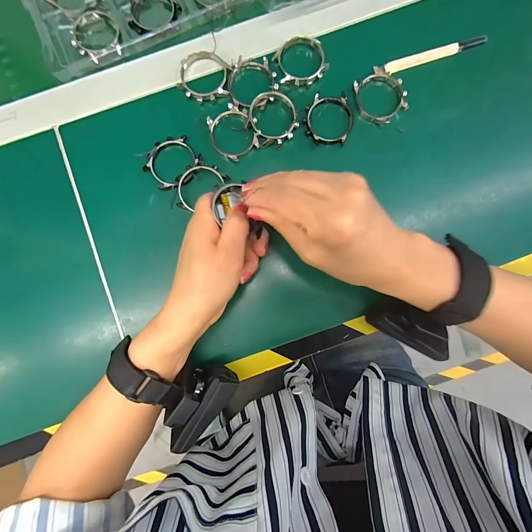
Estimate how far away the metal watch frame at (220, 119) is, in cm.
27.3
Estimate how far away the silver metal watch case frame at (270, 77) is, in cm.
27.6
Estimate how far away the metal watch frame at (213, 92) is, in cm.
28.0
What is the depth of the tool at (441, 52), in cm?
28.1
